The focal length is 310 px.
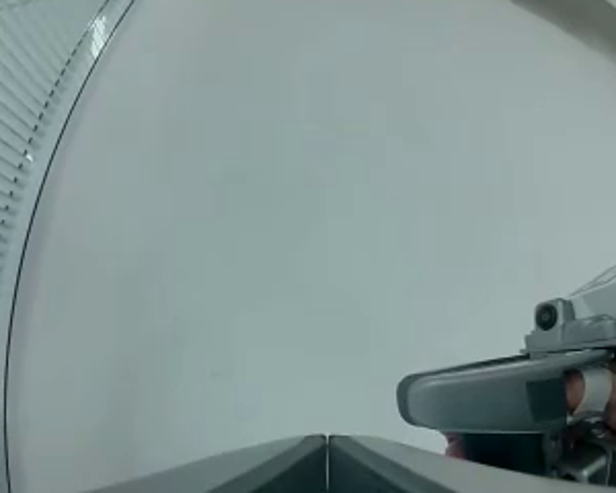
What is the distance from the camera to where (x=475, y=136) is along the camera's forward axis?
2.896ft

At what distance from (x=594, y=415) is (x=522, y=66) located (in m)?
1.372

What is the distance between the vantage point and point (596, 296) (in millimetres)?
140

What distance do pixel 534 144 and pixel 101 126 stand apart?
4.101 feet

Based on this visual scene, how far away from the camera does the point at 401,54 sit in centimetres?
92.7

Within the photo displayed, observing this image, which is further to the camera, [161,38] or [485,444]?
[161,38]

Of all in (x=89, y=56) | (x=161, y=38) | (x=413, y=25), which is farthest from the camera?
(x=413, y=25)

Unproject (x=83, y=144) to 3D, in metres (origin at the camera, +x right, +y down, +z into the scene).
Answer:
(-0.437, -0.205, 0.535)

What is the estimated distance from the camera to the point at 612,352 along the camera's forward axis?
0.108 m

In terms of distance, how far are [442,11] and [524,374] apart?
1405mm

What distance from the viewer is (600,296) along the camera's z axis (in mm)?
137

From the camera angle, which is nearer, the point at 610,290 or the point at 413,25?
the point at 610,290

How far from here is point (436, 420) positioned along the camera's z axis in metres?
0.118

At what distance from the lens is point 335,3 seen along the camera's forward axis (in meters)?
0.945

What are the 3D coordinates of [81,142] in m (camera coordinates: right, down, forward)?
(-0.437, -0.207, 0.527)

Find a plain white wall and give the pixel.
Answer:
(358, 210)

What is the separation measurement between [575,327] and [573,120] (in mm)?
1317

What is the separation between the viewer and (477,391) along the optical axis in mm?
116
